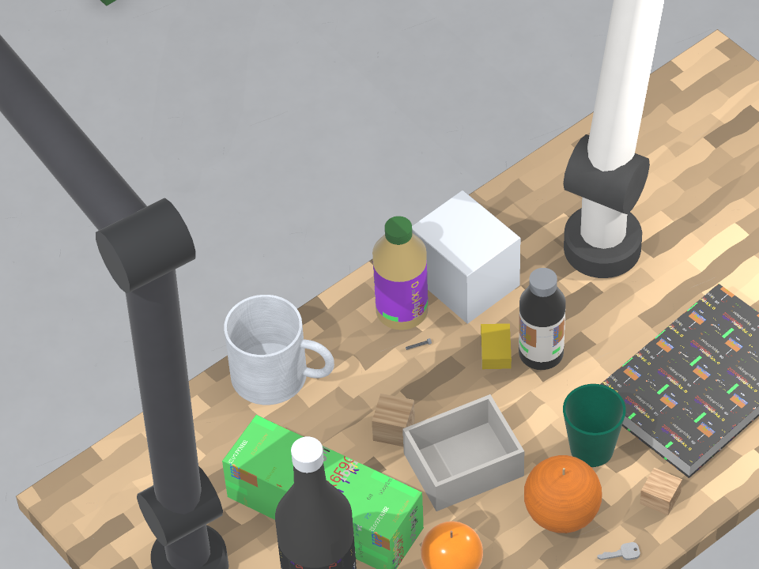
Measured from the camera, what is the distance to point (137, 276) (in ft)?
7.121

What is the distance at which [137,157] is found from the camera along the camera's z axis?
4.047 m

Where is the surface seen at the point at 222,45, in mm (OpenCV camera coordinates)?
(-261, -397, 4193)

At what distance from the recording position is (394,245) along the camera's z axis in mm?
2757

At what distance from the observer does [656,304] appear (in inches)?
112.58

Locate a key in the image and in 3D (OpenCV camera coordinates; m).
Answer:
[623, 552], at (0.257, 0.282, 2.655)

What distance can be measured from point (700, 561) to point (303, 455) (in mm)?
1295

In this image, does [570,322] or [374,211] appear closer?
[570,322]

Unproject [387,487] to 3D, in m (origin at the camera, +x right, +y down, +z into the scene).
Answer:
(0.009, 0.213, 2.634)

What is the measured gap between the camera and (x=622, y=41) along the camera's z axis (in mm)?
2666

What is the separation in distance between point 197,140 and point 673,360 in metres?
1.460

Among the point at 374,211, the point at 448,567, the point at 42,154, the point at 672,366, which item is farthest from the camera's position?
the point at 374,211

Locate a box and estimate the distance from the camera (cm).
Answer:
(469, 256), 279.9 cm

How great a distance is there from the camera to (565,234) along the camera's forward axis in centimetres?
288.5

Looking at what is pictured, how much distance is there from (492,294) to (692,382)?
0.822ft

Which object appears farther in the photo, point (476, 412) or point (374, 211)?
point (374, 211)

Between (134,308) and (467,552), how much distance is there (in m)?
0.538

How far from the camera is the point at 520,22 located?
13.785 ft

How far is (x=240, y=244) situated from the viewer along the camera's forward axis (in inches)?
154.70
